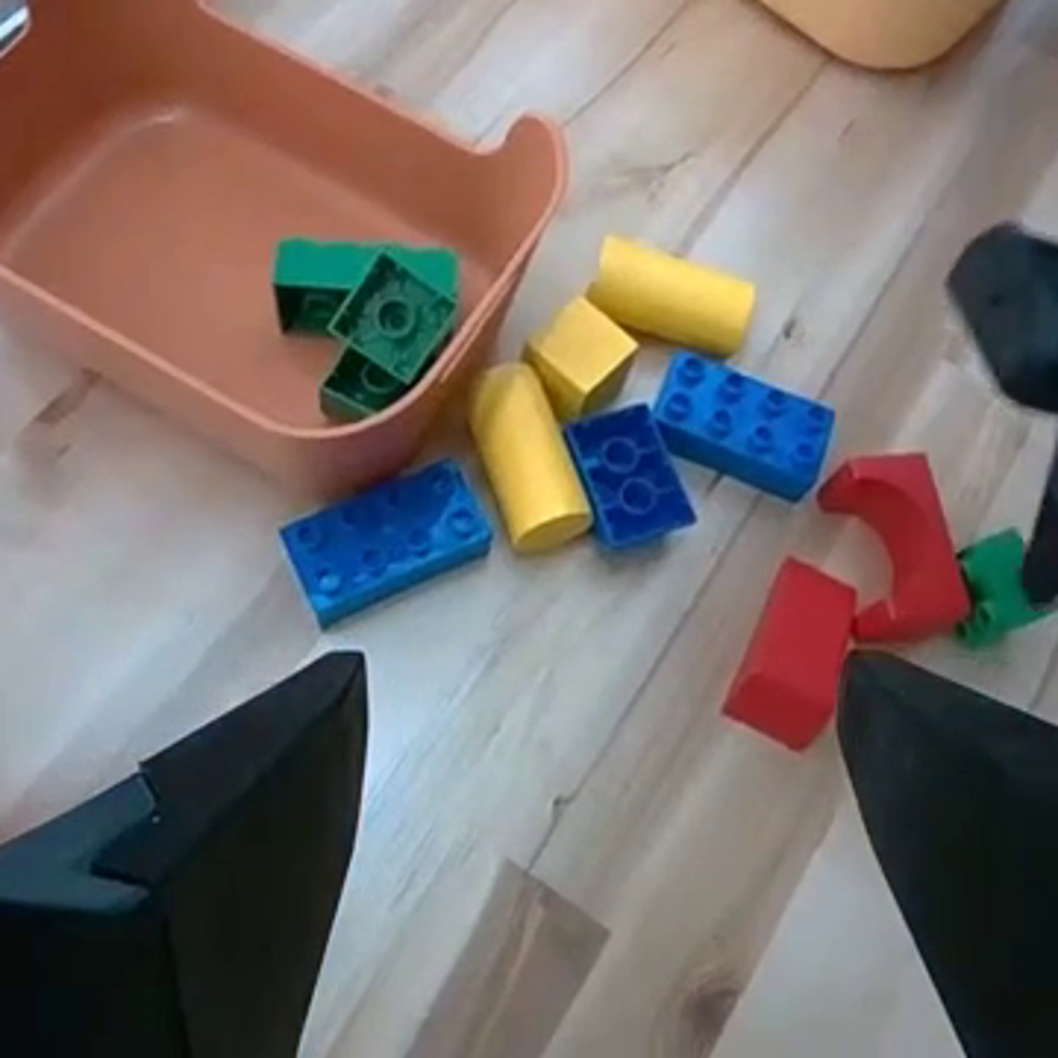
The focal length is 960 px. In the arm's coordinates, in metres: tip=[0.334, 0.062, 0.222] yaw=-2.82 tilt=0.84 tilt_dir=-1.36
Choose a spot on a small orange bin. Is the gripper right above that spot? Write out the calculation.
Small orange bin: pixel (148, 145)
Going straight down, the gripper lands at: (469, 915)
Gap right in the picture ≈ -0.137 m
Gap up in the picture ≈ 0.285 m
Picture right, in the arm's axes = (cos(yaw), sin(yaw)) = (cos(-2.82), sin(-2.82)) = (-0.949, -0.316)
Picture up, in the arm's axes = (-sin(yaw), cos(yaw)) = (0.316, -0.949)
Move = gap right · picture right + gap up · picture up = -0.137 · (-0.949, -0.316) + 0.285 · (0.316, -0.949) = (0.220, -0.227) m
New position = tip + move = (0.334, 0.062) + (0.220, -0.227) = (0.554, -0.165) m
Distance to move = √(0.220² + (-0.227)²) = 0.316 m
Lined up (within 0.02 m)? 0.316 ≥ 0.02, so no
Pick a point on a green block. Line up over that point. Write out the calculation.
Green block: pixel (991, 556)
Going straight down, the gripper lands at: (469, 915)
Gap right in the picture ≈ 0.174 m
Gap up in the picture ≈ 0.111 m
Picture right, in the arm's axes = (cos(yaw), sin(yaw)) = (cos(-2.82), sin(-2.82)) = (-0.949, -0.316)
Picture up, in the arm's axes = (-sin(yaw), cos(yaw)) = (0.316, -0.949)
Move = gap right · picture right + gap up · picture up = 0.174 · (-0.949, -0.316) + 0.111 · (0.316, -0.949) = (-0.130, -0.160) m
New position = tip + move = (0.334, 0.062) + (-0.130, -0.160) = (0.204, -0.098) m
Distance to move = √((-0.130)² + (-0.160)²) = 0.206 m
Lined up to begin with (within 0.02 m)? 0.206 ≥ 0.02, so no
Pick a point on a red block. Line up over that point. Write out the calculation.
Red block: pixel (783, 695)
Going straight down, the gripper lands at: (469, 915)
Gap right in the picture ≈ 0.099 m
Gap up in the picture ≈ 0.065 m
Picture right, in the arm's axes = (cos(yaw), sin(yaw)) = (cos(-2.82), sin(-2.82)) = (-0.949, -0.316)
Picture up, in the arm's axes = (-sin(yaw), cos(yaw)) = (0.316, -0.949)
Move = gap right · picture right + gap up · picture up = 0.099 · (-0.949, -0.316) + 0.065 · (0.316, -0.949) = (-0.073, -0.093) m
New position = tip + move = (0.334, 0.062) + (-0.073, -0.093) = (0.261, -0.031) m
Distance to move = √((-0.073)² + (-0.093)²) = 0.118 m
Lined up to begin with (within 0.02 m)? 0.118 ≥ 0.02, so no
